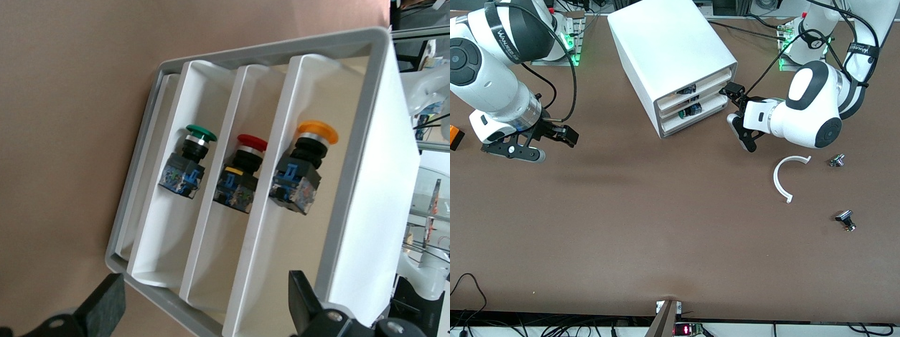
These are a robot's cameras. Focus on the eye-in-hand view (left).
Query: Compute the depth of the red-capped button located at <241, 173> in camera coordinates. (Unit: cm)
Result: 28.0 cm.
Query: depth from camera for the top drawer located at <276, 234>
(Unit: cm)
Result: 25.8 cm.
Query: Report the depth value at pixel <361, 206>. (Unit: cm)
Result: 21.1 cm.
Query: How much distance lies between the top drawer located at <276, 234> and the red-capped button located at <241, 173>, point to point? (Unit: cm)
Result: 6.8 cm.
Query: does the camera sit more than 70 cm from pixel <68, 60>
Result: No.
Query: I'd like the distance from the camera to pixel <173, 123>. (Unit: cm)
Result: 31.5 cm.
